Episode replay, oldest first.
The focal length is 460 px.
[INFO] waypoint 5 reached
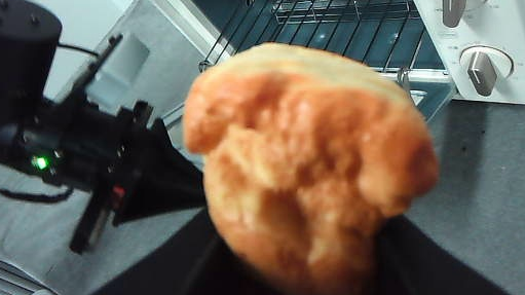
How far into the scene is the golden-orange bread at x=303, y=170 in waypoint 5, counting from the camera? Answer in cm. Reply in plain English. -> In camera coordinates, the golden-orange bread at x=303, y=170 in waypoint 5 has a depth of 8.0 cm.
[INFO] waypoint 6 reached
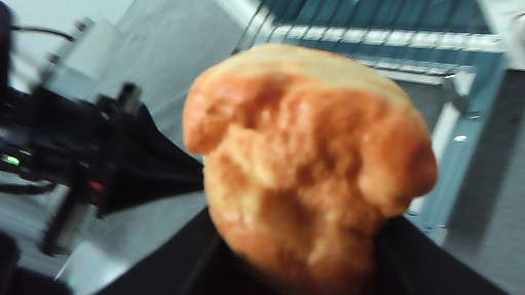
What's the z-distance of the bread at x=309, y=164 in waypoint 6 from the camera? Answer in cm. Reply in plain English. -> The distance between the lens and the bread at x=309, y=164 in waypoint 6 is 8.0 cm.
